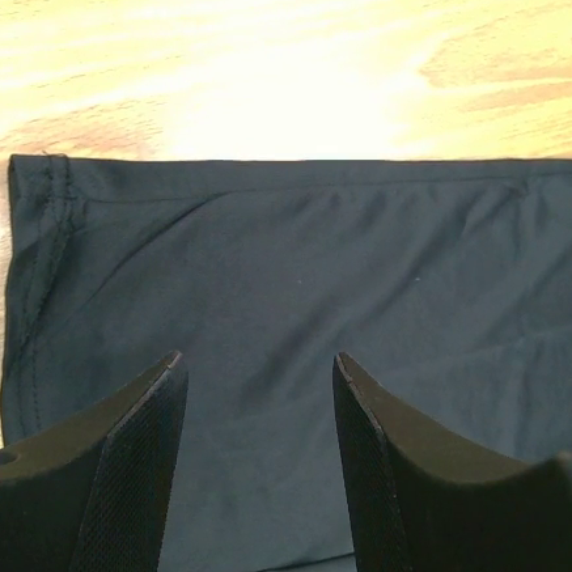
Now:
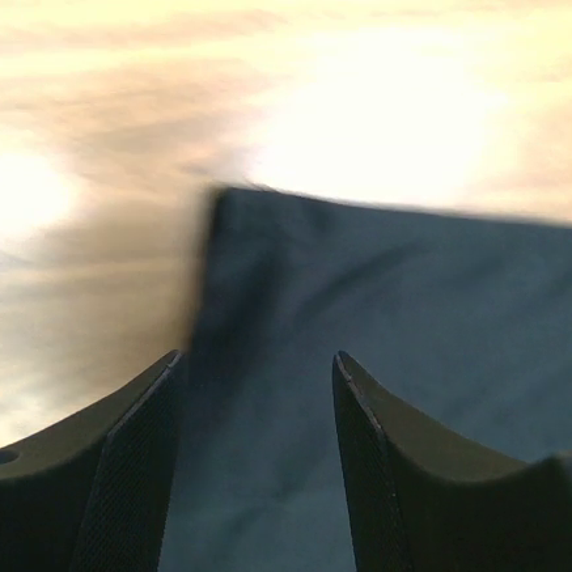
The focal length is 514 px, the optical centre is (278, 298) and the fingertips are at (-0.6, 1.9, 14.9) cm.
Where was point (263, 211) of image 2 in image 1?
[58, 175]
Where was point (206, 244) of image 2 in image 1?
[7, 212]
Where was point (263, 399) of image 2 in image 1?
[98, 352]
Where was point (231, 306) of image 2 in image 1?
[45, 268]
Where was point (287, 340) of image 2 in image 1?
[110, 295]
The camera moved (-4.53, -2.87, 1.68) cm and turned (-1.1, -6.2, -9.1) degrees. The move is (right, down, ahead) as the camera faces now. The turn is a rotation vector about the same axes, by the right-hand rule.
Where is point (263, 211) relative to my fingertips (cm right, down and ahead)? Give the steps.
In image 1: (58, 175)
Lens distortion: small
Corrected for the turn = (58, 175) rotated by (1.1, 6.2, 9.1) degrees = (142, 141)
Disparity in x = 142 - 263 = -121 px
Pixels from centre = 142 - 278 = -136 px
Depth = (focal length · move right - pixels from centre · move ahead) / disparity = (514 · (-4.53) - (-136) · 1.68) / (-121) = (-2328.42 - (-228.48)) / (-121) = -2099.94 / (-121) = 17.4 cm
Right of the camera = (x - centre x) · depth / focal length = (263 - 278) · 17.4 / 514 = -0.5 cm
Down from the camera = (y - centre y) · depth / focal length = (211 - 298) · 17.4 / 514 = -2.9 cm
Offset = (right, down, depth) - fingertips = (-0.5, -2.9, 17.4) - (-0.6, 1.9, 14.9) = (0.1, -4.8, 2.5) cm
Would the fingertips close on that exact spot? no
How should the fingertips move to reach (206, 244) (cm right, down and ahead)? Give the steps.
In image 1: (7, 212)
Lens distortion: small
Corrected for the turn = (7, 212) rotated by (1.1, 6.2, 9.1) degrees = (90, 170)
Disparity in x = 90 - 206 = -116 px
Pixels from centre = 90 - 278 = -188 px
Depth = (focal length · move right - pixels from centre · move ahead) / disparity = (514 · (-4.53) - (-188) · 1.68) / (-116) = (-2328.42 - (-315.84)) / (-116) = -2012.58 / (-116) = 17.3 cm
Right of the camera = (x - centre x) · depth / focal length = (206 - 278) · 17.3 / 514 = -2.4 cm
Down from the camera = (y - centre y) · depth / focal length = (244 - 298) · 17.3 / 514 = -1.8 cm
Offset = (right, down, depth) - fingertips = (-2.4, -1.8, 17.3) - (-0.6, 1.9, 14.9) = (-1.8, -3.7, 2.4) cm
Would the fingertips close on that exact spot? no
